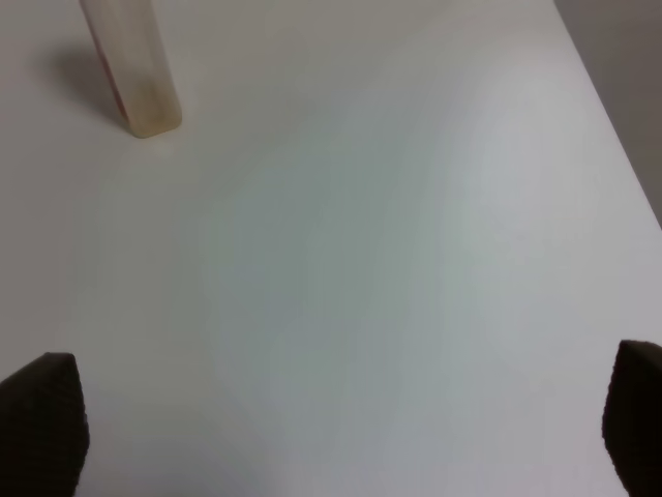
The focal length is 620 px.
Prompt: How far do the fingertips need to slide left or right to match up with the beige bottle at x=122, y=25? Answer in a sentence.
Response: Measured sideways from the fingers, the position of the beige bottle at x=122, y=25 is 13.7 centimeters left.

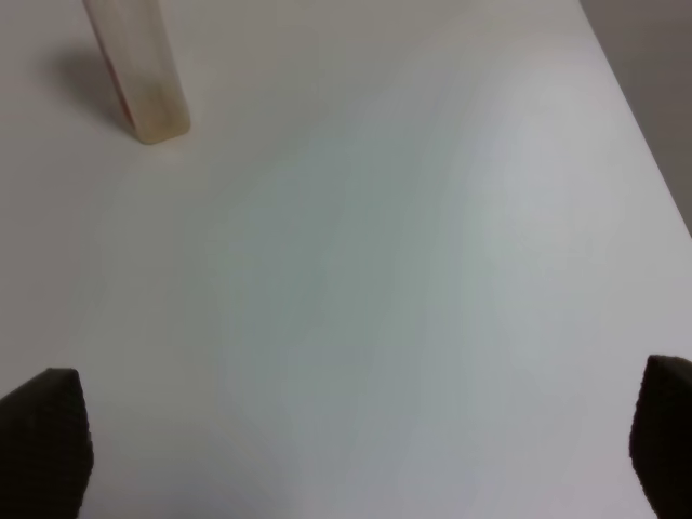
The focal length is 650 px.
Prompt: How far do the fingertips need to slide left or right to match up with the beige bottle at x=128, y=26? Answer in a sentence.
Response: Measured sideways from the fingers, the position of the beige bottle at x=128, y=26 is 13.7 centimeters left.

